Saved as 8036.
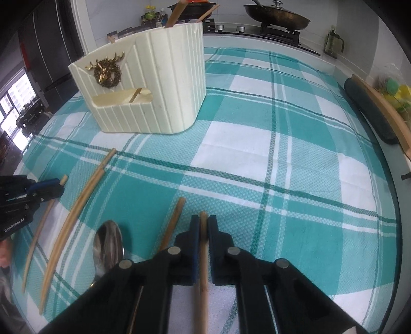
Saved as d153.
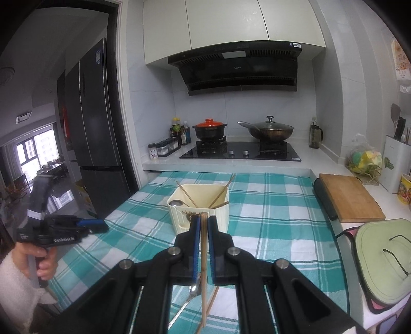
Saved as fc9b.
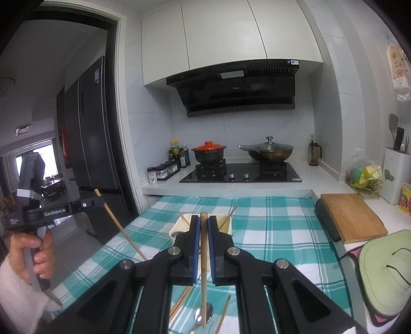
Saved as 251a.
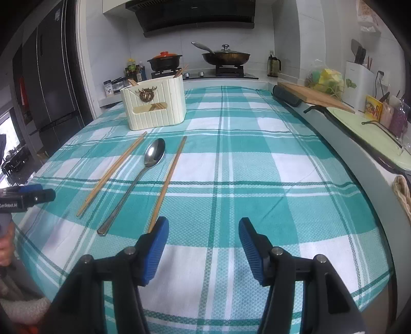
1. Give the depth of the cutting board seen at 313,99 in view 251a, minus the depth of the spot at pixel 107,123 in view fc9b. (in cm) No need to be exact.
-52 centimeters
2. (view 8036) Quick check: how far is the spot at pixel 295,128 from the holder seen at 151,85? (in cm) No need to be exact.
18 centimeters
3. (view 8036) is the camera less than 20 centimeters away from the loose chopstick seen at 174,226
yes
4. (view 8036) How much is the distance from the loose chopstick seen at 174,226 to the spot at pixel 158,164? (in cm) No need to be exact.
7 centimeters
